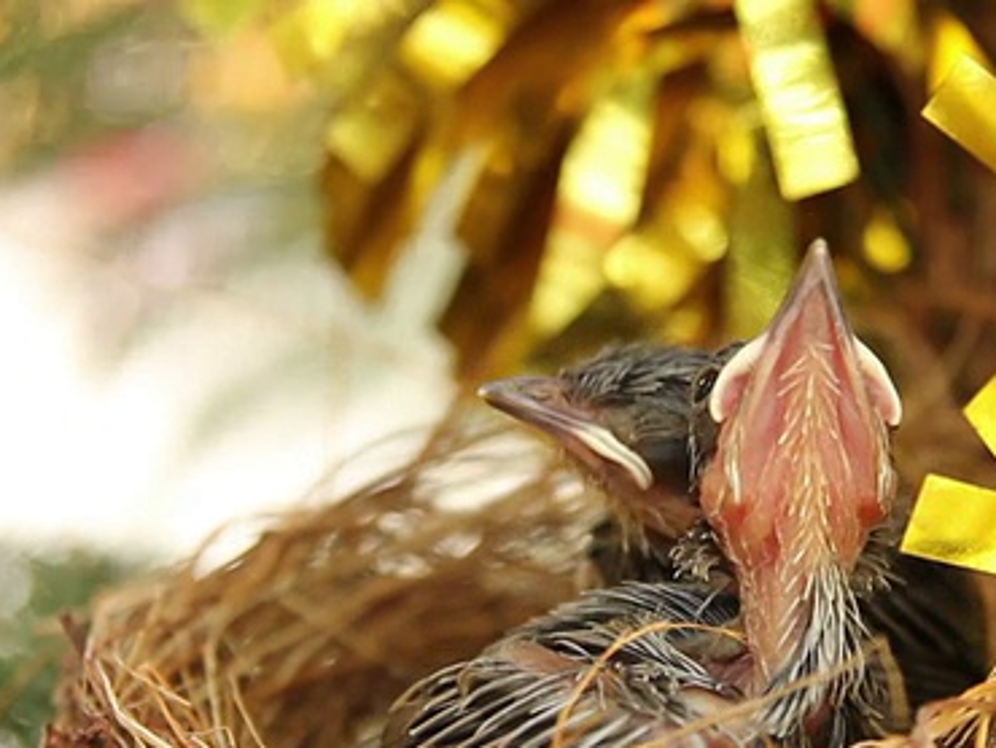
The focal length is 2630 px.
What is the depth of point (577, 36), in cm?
30.6
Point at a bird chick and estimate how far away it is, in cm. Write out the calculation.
Pixel: (806, 507)
Edge pixels: (806, 743), (811, 248)
Size in the image = √((811 − 806)² + (743 − 248)²) = 495 px
Real size ≈ 4.7 cm
Distance from the camera = focal length × real size / size in the image = 2630 × 4.7 / 495 = 25.0 cm
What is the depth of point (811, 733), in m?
0.251
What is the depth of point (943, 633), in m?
0.292
